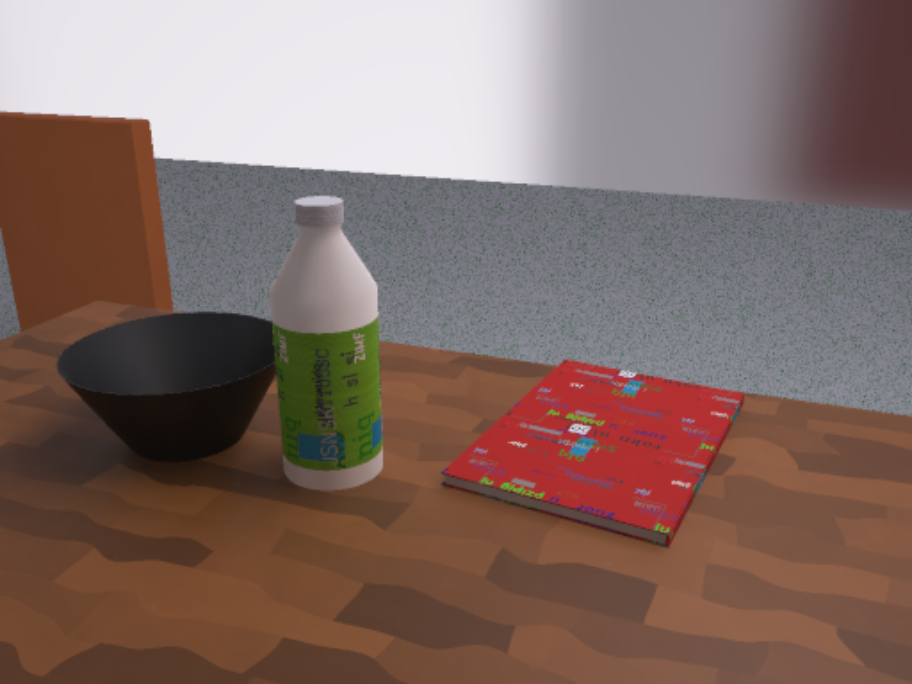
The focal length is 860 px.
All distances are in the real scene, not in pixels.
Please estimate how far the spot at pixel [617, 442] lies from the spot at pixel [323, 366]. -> about 219mm
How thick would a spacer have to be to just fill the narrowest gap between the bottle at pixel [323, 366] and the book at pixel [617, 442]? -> about 46mm
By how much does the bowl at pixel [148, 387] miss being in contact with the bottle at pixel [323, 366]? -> about 10mm
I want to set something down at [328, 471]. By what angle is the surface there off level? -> about 89 deg
